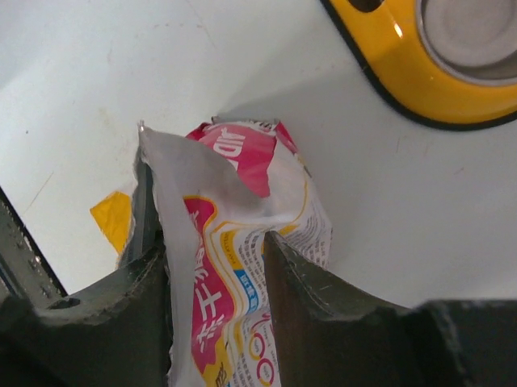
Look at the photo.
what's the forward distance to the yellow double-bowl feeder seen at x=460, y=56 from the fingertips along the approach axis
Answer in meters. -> The yellow double-bowl feeder seen at x=460, y=56: 0.226 m.
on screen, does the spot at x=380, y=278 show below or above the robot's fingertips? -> The spot at x=380, y=278 appears below the robot's fingertips in the image.
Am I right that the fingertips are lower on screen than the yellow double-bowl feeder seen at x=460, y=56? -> Yes.
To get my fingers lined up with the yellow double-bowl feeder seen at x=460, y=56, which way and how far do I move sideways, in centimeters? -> Close to 22.6 cm right.
